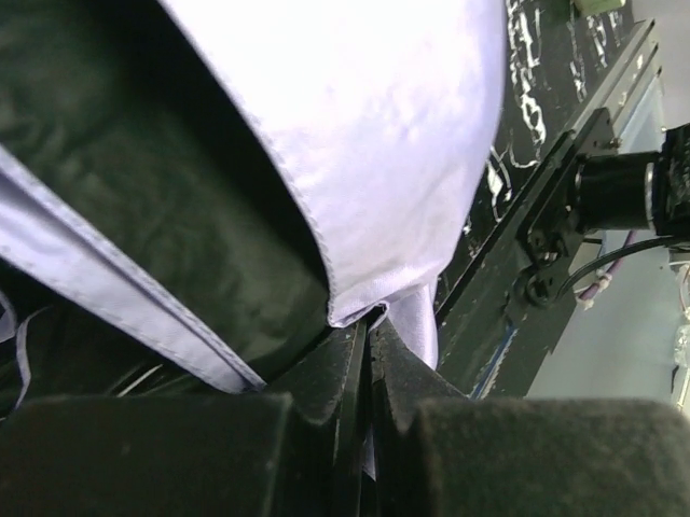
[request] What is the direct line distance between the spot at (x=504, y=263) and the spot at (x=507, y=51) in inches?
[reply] around 6 inches
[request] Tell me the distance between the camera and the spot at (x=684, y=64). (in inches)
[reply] around 21 inches
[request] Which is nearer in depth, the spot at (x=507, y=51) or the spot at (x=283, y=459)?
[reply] the spot at (x=283, y=459)
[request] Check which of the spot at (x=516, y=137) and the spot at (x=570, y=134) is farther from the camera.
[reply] the spot at (x=570, y=134)
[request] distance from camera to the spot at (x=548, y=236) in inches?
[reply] around 14 inches
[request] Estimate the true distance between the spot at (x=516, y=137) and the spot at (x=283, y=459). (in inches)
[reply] around 13 inches
